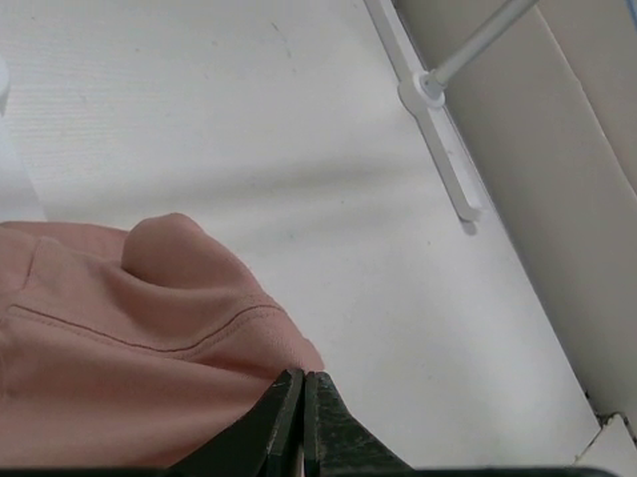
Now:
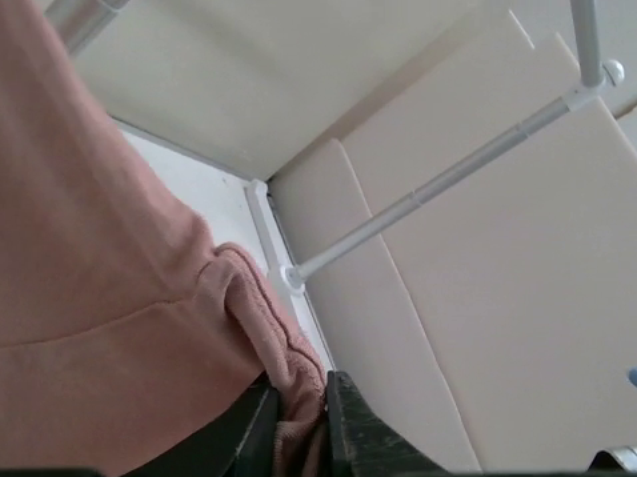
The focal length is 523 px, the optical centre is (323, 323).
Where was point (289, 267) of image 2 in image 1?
[423, 73]
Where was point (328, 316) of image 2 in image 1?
[474, 130]
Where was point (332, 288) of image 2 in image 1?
[477, 94]
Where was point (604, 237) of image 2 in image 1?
out of view
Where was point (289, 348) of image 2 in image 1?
moved
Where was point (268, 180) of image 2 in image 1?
out of view
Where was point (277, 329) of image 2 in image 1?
moved
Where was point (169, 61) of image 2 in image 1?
out of view
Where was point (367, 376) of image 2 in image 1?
[526, 197]
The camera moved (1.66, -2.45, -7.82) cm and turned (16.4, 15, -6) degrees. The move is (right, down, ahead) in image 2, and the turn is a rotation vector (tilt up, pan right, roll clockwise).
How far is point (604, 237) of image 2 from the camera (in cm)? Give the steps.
Match in image 1: out of view, so can't triangulate
Estimated depth ≈ 71.1 cm
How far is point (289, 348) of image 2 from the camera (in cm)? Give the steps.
Match in image 1: it moved, so can't triangulate
Estimated depth ≈ 13.2 cm
